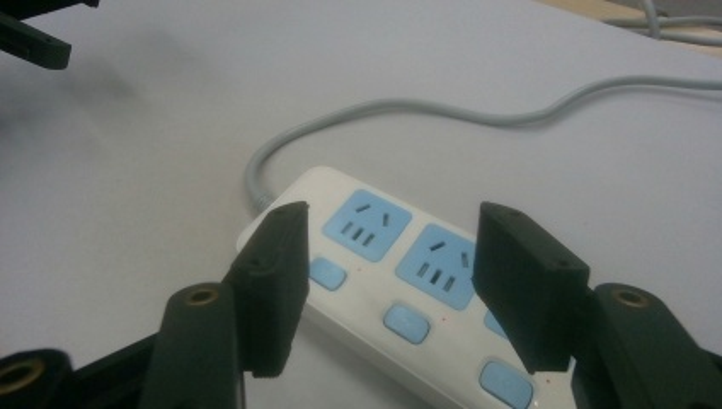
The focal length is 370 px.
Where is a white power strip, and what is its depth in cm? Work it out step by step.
Pixel: (394, 302)
Edge pixels: (381, 367), (471, 235)
Apparent size = √((471 - 381)² + (367 - 235)²) = 160 px
Physical size ≈ 7.1 cm
Distance = focal length · physical size / apparent size = 370 · 7.1 / 160 = 16.4 cm
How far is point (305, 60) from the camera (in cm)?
32.6
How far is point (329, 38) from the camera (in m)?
0.348
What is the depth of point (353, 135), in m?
0.264
